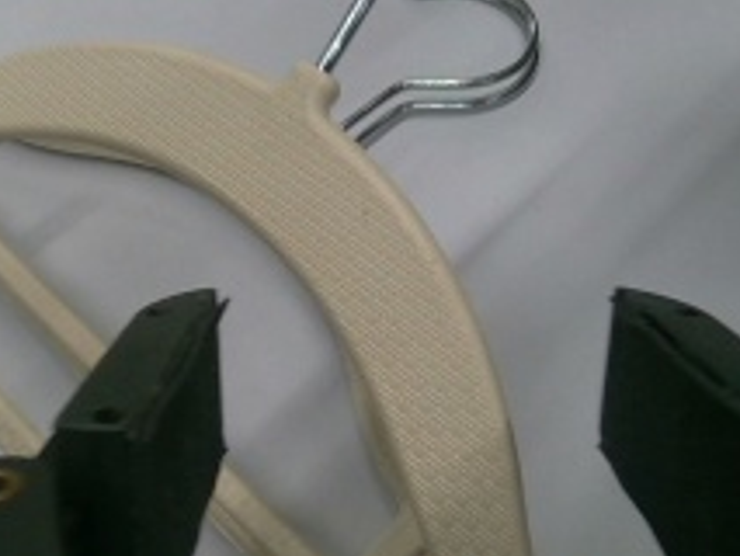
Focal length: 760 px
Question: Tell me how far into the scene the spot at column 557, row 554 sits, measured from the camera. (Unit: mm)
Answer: It's about 142 millimeters away.

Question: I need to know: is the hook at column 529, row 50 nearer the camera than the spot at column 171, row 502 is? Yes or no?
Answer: no

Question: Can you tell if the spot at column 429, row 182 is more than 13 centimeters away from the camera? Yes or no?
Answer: yes

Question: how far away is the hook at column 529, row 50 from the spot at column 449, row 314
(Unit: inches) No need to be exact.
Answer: ~5 inches

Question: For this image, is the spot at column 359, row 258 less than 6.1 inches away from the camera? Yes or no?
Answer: yes

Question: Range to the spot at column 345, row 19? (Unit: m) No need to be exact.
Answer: Depth: 0.21 meters.

